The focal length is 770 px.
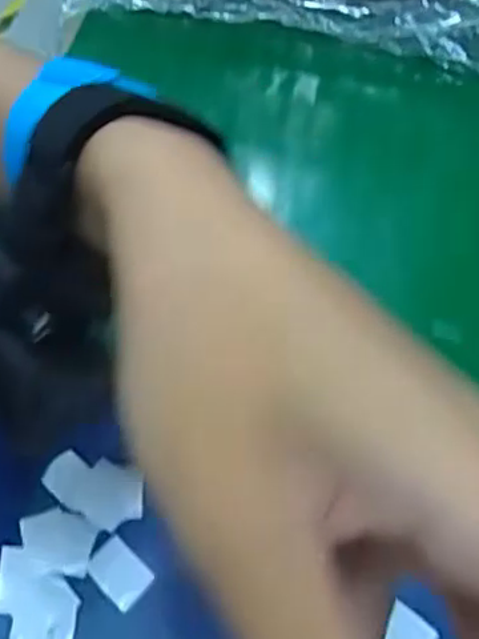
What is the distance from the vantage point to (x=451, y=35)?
42.1 cm

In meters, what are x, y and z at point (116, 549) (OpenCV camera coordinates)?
(-0.043, 0.077, 0.281)

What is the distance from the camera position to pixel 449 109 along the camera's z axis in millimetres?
525

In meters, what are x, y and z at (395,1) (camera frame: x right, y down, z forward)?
(0.087, -0.178, 0.411)

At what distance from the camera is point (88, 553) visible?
11.07 inches

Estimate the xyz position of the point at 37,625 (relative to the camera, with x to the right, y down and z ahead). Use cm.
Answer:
(-6.7, 9.7, 26.7)

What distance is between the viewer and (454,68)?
17.28 inches

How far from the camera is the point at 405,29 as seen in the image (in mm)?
425

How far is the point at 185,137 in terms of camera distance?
0.185 m

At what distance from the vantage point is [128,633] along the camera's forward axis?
0.269m

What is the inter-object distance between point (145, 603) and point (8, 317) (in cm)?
12.7

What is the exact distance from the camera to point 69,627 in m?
0.268

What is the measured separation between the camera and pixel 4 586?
0.894 ft
